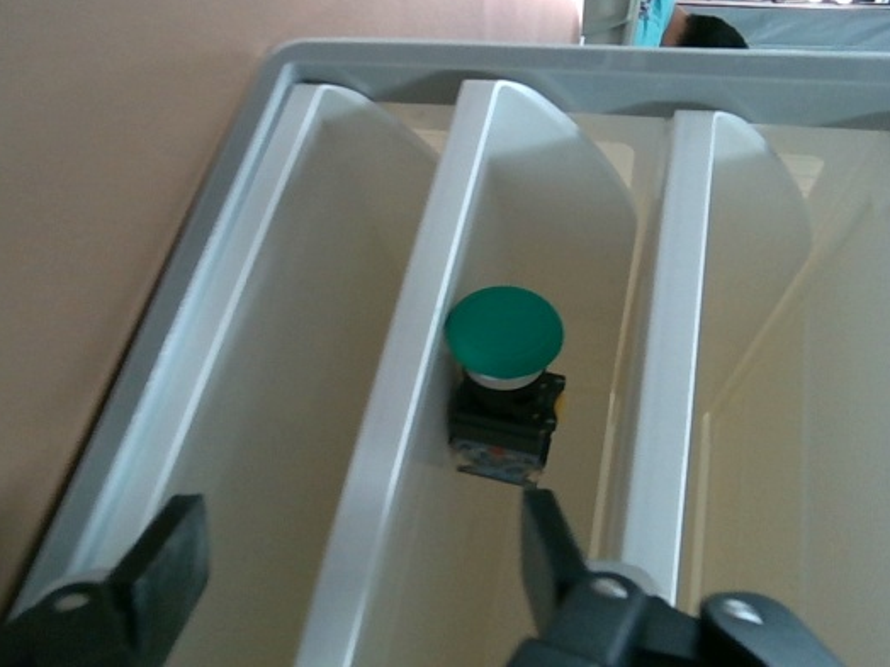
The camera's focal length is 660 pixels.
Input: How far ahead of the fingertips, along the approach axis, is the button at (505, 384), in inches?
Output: For the fingertips to be even with the button at (505, 384), the arm must advance 2.1 in.
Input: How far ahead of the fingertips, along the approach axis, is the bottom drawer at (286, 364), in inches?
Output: For the fingertips to be even with the bottom drawer at (286, 364), the arm must advance 3.4 in.
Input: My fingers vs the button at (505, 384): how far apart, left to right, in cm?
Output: The arm's lateral step to align the jaws with the button at (505, 384) is 4.2 cm right.
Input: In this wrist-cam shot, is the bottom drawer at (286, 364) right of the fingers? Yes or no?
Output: no
